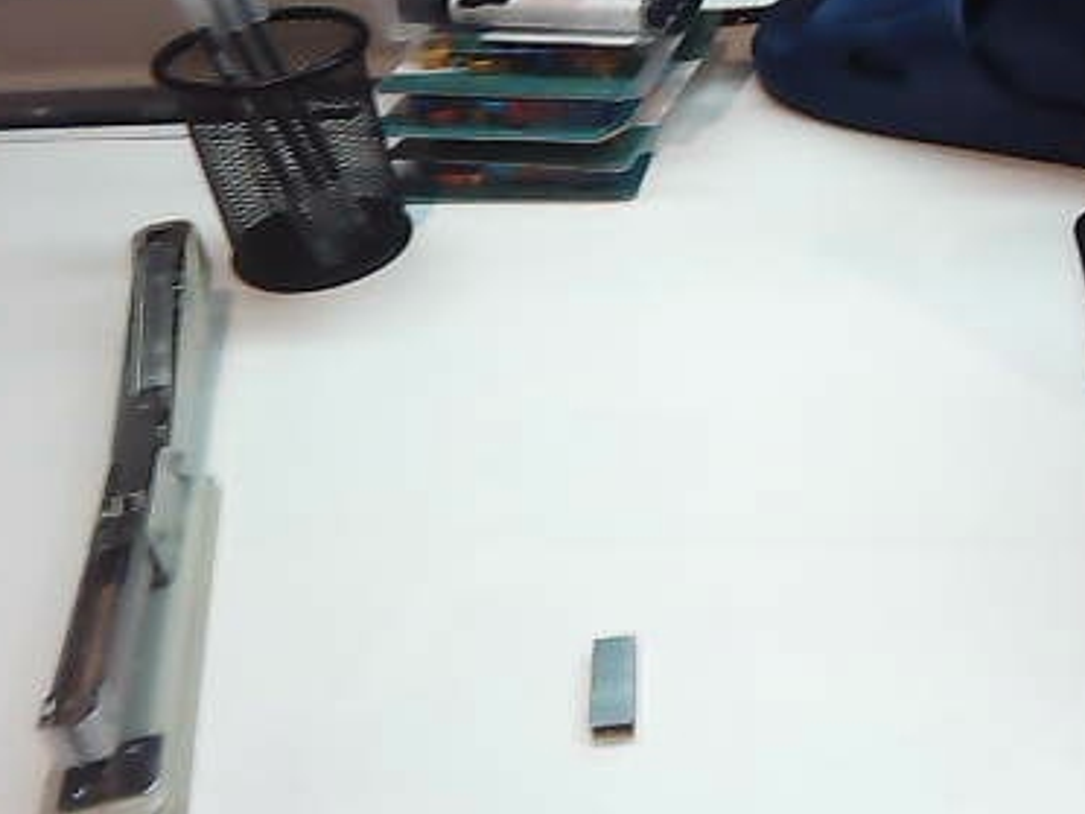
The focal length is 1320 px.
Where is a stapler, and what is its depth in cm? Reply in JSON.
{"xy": [121, 701], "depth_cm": 37.9}
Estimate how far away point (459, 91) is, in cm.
65.2
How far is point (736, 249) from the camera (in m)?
0.589
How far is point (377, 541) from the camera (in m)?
0.455
